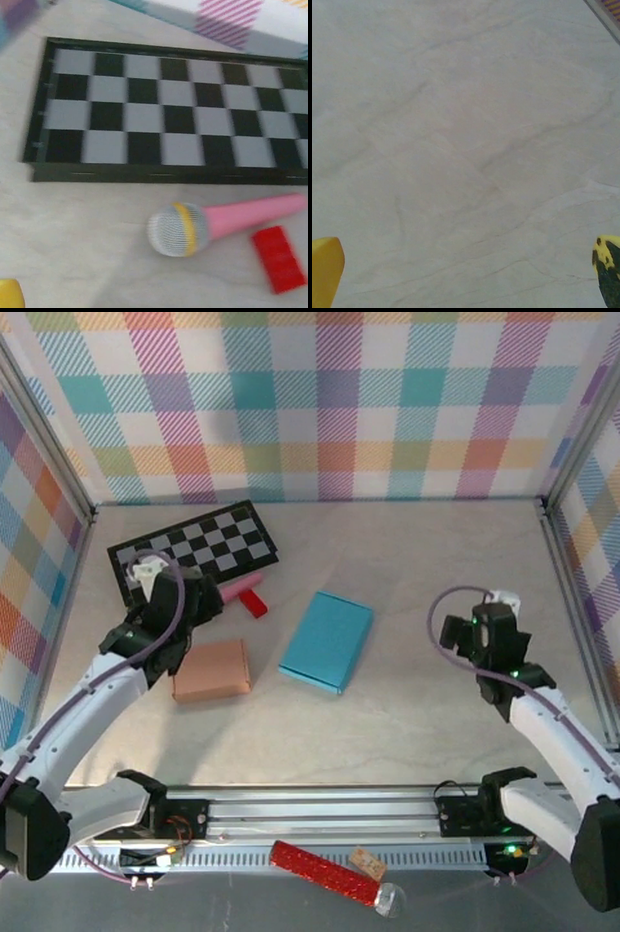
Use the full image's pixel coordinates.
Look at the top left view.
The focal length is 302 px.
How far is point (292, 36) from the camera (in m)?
0.453
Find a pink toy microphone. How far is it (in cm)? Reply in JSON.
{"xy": [222, 224], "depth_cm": 29.1}
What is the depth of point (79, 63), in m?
0.353
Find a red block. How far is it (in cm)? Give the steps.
Position in the image: (280, 257)
Edges: (264, 228), (292, 289)
Size in the image = sqrt((292 - 264)**2 + (289 - 228)**2) = 67 px
Real size ~ 6.3 cm
Distance from the camera = focal length * real size / size in the image = 302 * 6.3 / 67 = 28.4 cm
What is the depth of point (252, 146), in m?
0.334
